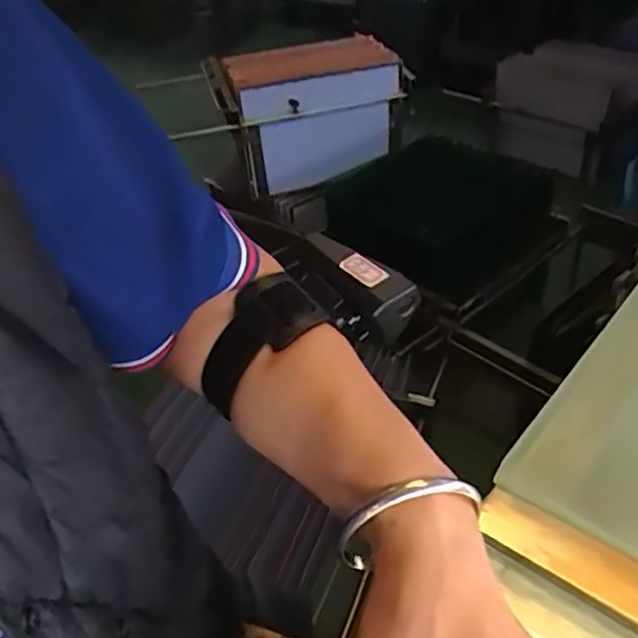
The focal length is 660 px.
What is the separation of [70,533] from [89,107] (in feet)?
0.502

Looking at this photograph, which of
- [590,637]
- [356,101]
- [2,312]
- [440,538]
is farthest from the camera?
[356,101]

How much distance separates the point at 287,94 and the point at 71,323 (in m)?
1.486

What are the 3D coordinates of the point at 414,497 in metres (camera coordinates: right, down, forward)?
(0.036, 0.067, 0.248)

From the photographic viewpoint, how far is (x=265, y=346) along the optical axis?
308 mm

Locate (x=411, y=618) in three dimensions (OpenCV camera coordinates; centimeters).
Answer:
(3.1, 9.9, 21.9)

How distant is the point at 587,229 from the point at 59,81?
1.599 m

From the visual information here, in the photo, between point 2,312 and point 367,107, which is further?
point 367,107

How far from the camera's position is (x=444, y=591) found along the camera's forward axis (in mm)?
224

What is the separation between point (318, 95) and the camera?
62.38 inches

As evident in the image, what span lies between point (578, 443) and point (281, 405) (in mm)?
176

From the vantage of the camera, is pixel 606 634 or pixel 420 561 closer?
pixel 420 561

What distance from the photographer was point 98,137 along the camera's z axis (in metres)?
0.251

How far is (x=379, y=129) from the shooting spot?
66.82 inches

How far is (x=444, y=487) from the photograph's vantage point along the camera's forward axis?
252 mm

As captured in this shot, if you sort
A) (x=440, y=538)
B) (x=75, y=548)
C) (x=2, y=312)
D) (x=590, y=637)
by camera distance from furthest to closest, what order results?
(x=590, y=637)
(x=440, y=538)
(x=75, y=548)
(x=2, y=312)

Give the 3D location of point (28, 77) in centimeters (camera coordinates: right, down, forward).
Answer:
(-9.5, -7.9, 21.7)

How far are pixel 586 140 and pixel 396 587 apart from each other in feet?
7.743

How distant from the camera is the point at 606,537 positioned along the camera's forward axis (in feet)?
1.016

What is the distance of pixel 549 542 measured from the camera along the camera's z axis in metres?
0.307

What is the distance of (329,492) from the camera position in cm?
28.1

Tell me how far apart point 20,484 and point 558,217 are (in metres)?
1.672

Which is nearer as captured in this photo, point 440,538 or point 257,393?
point 440,538
